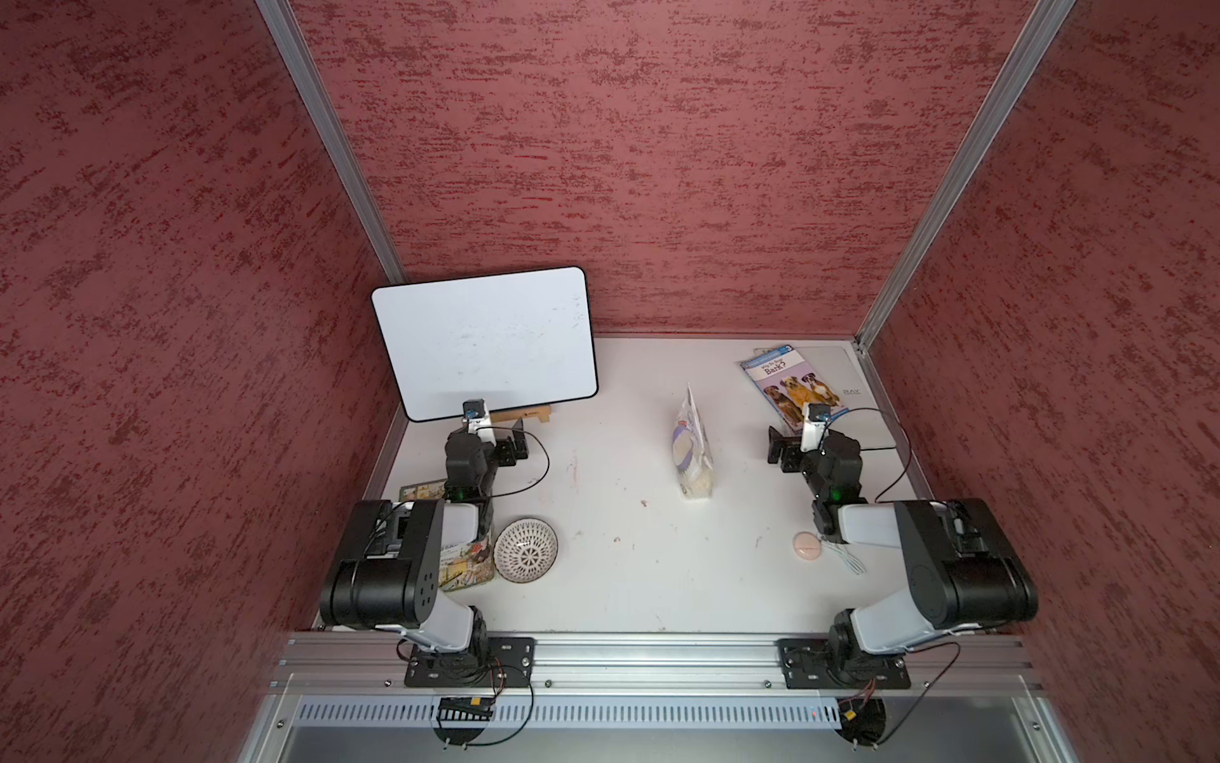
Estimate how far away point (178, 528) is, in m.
0.58
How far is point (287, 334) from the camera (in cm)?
76.3
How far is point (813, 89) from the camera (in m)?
0.81
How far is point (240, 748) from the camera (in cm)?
68.4
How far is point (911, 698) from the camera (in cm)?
72.3
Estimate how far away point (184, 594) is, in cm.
58.7
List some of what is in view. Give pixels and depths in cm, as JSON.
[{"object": "oats bag white purple", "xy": [693, 463], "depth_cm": 86.8}, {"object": "pink round case", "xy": [807, 545], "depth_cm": 87.2}]
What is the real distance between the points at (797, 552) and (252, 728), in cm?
93.5
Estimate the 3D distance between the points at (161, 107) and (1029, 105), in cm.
126.9
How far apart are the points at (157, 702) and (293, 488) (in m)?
0.30
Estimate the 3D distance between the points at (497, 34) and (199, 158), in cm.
46.5
